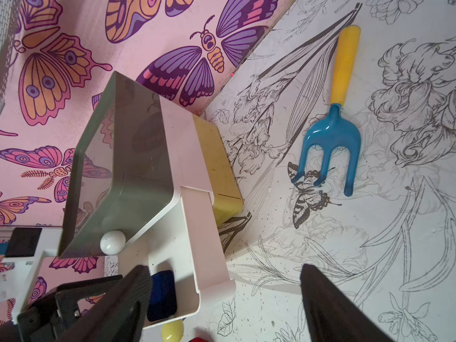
Q1. Does the TCP fall short of the yellow knob at (173, 329) after 14 cm along its heading?
A1. No

Q2. Can you see if the yellow knob at (173, 329) is left of the fingertips?
A2. Yes

Q3. How far should the hand move laterally to line up with the yellow handle at (349, 34) (centimeters)?
A3. 16.6 cm right

